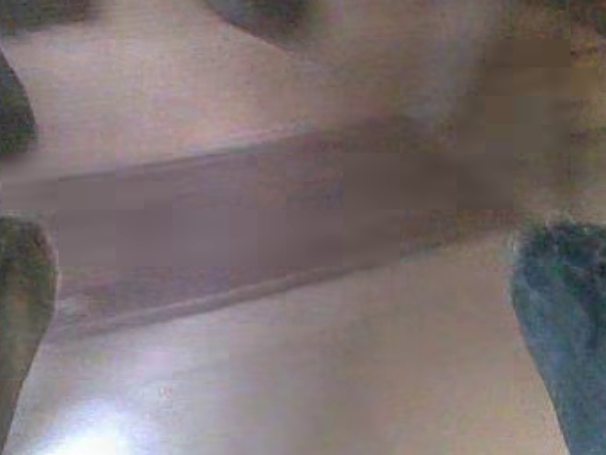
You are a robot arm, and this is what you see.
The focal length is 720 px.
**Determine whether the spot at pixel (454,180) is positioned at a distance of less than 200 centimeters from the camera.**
Yep.

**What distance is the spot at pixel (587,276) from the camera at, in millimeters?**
Looks like 85 millimeters.

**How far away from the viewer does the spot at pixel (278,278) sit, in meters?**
Roughly 0.831 meters from the viewpoint.

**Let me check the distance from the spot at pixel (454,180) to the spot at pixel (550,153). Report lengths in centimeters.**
~13.9 centimeters

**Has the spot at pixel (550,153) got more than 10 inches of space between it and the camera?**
Yep.

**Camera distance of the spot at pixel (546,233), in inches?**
That's 3.7 inches.

